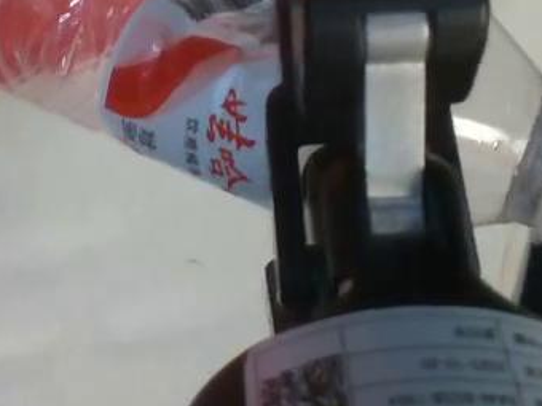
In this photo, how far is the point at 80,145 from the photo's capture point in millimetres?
485

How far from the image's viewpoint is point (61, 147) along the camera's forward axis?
1.572ft

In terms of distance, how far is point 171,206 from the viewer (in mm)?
543

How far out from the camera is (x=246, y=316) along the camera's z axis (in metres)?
0.640

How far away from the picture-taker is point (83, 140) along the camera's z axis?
484 mm

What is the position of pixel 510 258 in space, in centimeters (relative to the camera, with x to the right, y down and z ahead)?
(18.2, 4.2, 76.0)

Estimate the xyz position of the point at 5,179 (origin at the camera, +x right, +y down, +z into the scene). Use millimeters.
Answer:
(-132, -12, 473)

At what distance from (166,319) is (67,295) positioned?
0.257 ft

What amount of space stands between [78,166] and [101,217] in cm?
4.0

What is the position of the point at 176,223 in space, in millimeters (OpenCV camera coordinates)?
(-54, 12, 554)

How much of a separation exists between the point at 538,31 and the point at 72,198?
12.00 inches

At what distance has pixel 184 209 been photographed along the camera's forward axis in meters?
0.550

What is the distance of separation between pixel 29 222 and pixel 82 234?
0.034 m

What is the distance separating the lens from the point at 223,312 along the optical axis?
2.052 feet

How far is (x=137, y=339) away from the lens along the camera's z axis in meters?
0.599

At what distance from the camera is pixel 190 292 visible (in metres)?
0.597
